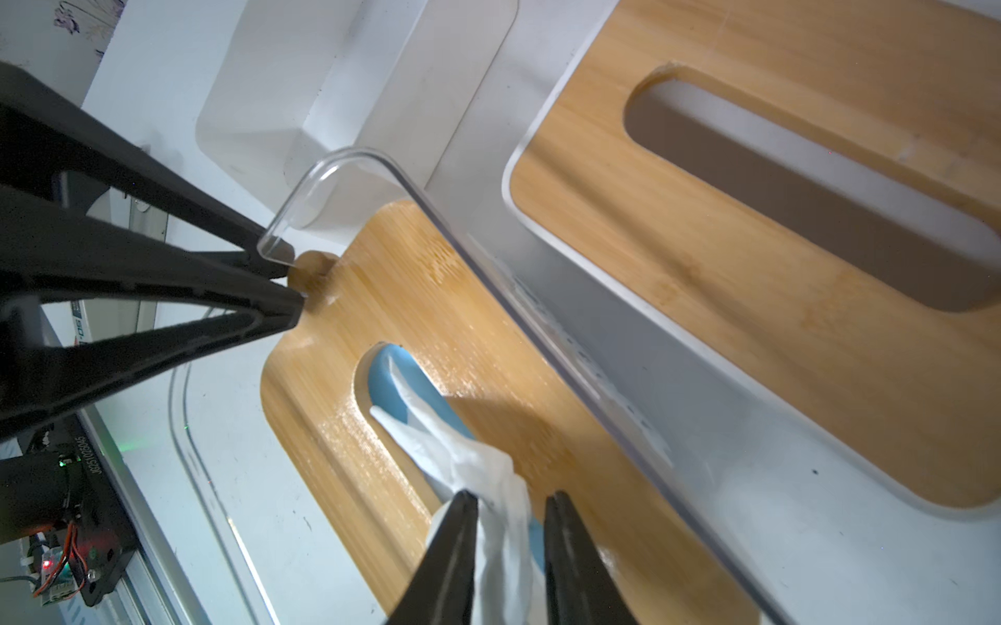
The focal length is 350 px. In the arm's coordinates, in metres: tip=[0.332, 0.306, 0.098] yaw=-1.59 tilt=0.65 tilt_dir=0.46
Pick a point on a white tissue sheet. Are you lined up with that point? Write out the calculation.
White tissue sheet: pixel (460, 463)
Going straight down, the gripper lands at: (504, 510)
Error right in the image ≈ -0.015 m
Error up in the image ≈ 0.010 m
Image right, in the arm's axes = (cos(yaw), sin(yaw)) = (cos(-1.59), sin(-1.59)) = (-0.019, -1.000)
Image up, in the arm's axes = (-sin(yaw), cos(yaw)) = (1.000, -0.019)
Move = error right · image right + error up · image up = -0.015 · (-0.019, -1.000) + 0.010 · (1.000, -0.019) = (0.010, 0.015) m
New position = tip + move = (0.332, 0.306) + (0.010, 0.015) = (0.342, 0.321) m
Distance to move = √(0.010² + 0.015²) = 0.018 m
Lined up (within 0.02 m)? 0.018 < 0.02, so yes
